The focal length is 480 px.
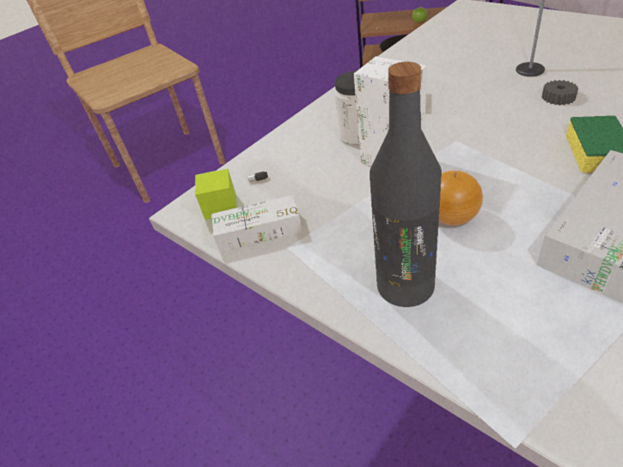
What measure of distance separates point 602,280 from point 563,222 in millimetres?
83

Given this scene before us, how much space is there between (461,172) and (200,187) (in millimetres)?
399

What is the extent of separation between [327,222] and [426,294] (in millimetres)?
208

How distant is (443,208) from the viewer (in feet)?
2.165

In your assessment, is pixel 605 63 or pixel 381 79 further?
pixel 605 63

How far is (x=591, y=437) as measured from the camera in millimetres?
466

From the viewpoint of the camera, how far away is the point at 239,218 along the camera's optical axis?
72.5 cm

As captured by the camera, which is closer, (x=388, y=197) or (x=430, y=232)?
(x=388, y=197)

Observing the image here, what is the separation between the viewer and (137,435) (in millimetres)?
1318

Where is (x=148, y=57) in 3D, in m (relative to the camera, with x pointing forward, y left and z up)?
(2.067, 0.700, 0.758)

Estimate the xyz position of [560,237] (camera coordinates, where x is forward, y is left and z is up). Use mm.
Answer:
(582, -306, -5)

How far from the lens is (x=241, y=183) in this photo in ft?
2.793

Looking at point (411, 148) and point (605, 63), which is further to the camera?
point (605, 63)

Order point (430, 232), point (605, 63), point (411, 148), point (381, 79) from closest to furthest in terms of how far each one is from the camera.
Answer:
point (411, 148) < point (430, 232) < point (381, 79) < point (605, 63)

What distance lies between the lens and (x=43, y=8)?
6.059ft

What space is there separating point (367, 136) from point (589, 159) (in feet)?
1.132

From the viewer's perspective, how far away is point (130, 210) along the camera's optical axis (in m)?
2.060

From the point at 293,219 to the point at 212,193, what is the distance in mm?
141

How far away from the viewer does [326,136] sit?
36.35 inches

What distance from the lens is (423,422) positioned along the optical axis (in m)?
1.231

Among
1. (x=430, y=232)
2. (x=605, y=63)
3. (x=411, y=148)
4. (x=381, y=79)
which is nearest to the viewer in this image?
(x=411, y=148)

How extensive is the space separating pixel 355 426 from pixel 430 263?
0.828 m

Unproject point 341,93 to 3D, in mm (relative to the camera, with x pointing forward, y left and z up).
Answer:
(824, -52, 243)
